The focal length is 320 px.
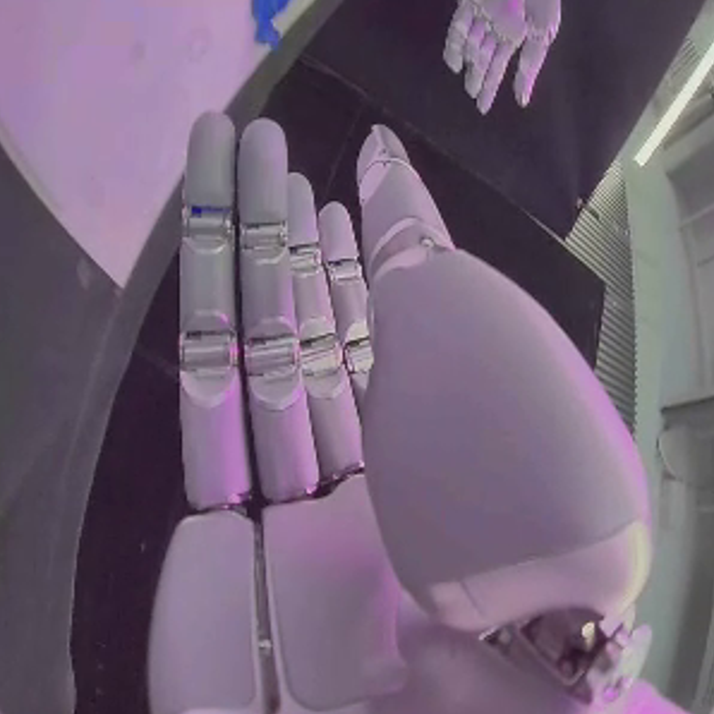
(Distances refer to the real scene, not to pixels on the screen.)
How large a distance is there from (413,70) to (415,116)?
140mm

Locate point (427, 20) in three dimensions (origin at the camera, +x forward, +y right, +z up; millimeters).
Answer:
(651, 158, 719)

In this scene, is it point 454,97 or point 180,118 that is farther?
point 454,97

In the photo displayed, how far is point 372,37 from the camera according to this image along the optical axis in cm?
71.5

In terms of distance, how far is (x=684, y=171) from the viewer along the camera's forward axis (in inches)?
62.98

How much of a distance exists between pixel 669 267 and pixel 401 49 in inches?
86.75

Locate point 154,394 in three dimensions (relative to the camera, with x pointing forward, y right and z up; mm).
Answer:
(817, -551, -100)

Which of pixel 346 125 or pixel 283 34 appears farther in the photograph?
pixel 346 125

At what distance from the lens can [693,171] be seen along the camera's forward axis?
150.8cm

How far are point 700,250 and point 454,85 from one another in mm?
2504

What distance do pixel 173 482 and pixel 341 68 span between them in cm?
105.2

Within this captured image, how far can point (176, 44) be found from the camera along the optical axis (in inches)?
6.32

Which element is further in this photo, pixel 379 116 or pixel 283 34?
pixel 379 116

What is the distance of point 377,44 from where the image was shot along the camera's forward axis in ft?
2.399

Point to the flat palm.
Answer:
(329,600)

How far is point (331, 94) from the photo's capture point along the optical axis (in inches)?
33.56

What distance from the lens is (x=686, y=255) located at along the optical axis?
159.0cm

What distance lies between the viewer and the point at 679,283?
142.6cm
